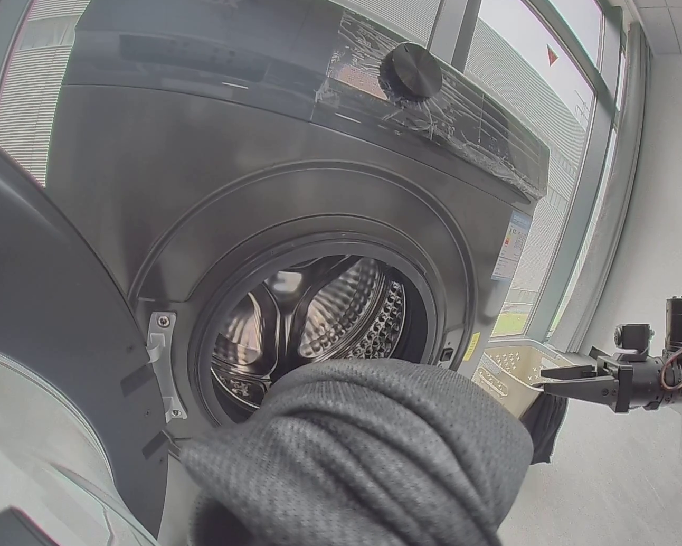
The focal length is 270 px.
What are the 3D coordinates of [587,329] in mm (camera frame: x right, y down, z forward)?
(1946, 431, 1610)

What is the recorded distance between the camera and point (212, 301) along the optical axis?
24.3 centimetres

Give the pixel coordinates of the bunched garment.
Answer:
(362, 490)

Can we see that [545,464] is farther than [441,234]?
Yes

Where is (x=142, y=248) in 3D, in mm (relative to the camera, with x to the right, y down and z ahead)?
(-165, -22, 205)

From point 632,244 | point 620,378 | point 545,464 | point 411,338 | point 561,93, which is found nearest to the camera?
point 620,378

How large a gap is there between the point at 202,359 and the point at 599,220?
2299mm

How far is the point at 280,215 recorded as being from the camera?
0.805ft

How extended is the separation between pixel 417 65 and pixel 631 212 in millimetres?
2331

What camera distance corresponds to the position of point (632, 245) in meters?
1.325

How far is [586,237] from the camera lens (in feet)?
4.816

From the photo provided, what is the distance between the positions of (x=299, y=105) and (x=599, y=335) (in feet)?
8.243

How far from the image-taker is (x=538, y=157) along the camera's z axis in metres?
0.334

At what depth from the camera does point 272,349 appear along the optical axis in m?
0.613

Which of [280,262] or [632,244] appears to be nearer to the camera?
[280,262]

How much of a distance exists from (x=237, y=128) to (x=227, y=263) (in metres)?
0.114

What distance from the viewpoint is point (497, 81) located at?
944mm

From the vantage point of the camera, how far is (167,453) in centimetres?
21.4
